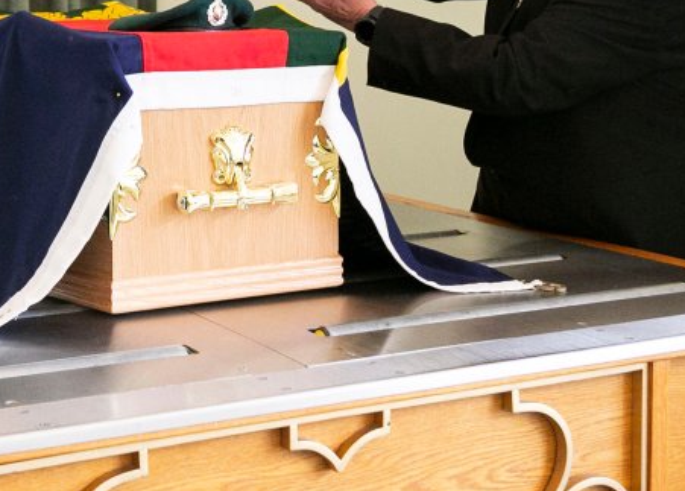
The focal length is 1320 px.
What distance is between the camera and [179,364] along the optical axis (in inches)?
48.3

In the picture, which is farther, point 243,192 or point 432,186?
point 432,186

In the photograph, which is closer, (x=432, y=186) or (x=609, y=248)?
(x=609, y=248)

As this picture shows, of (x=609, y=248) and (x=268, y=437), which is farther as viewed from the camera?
(x=609, y=248)

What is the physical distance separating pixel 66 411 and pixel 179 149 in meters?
0.41

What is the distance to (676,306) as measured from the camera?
1509mm

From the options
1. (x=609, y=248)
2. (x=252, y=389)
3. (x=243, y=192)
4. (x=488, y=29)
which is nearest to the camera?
(x=252, y=389)

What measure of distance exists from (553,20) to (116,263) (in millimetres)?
785

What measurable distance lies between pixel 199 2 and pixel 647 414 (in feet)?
2.12

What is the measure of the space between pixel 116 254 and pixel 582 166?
0.80m

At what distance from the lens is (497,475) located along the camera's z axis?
4.32ft

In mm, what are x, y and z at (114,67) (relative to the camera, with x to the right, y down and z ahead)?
(-230, -180, 1320)

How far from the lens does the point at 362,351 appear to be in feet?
4.21

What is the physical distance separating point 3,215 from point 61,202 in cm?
9

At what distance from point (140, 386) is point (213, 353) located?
0.13 m

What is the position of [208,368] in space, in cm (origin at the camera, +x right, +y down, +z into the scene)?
(-12, 11, 121)

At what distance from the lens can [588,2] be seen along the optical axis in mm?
1874

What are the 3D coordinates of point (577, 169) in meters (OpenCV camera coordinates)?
(0.33, -0.11, 1.93)

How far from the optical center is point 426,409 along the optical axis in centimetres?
126

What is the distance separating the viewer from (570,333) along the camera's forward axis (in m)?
1.37

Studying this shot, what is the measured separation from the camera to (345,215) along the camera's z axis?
5.27 ft

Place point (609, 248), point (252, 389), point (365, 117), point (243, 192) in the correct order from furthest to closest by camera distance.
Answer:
1. point (365, 117)
2. point (609, 248)
3. point (243, 192)
4. point (252, 389)

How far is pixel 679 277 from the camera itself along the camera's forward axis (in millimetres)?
1673
